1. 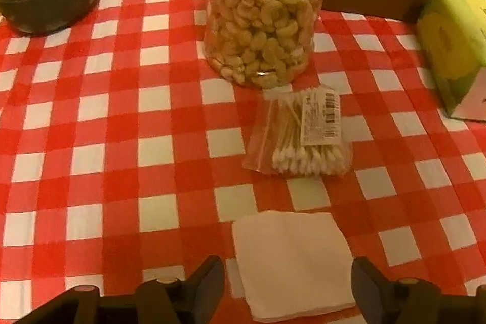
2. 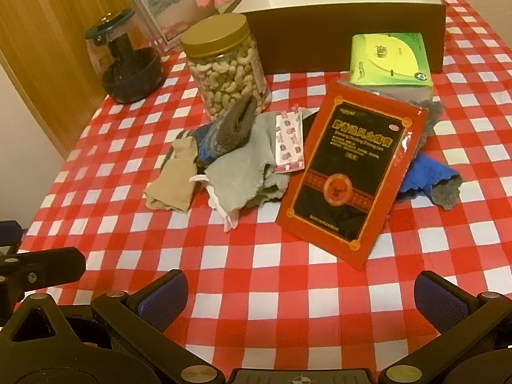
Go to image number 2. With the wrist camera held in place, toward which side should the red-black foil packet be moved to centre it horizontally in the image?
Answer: left
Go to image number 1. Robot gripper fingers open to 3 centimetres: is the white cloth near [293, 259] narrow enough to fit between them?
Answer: No.
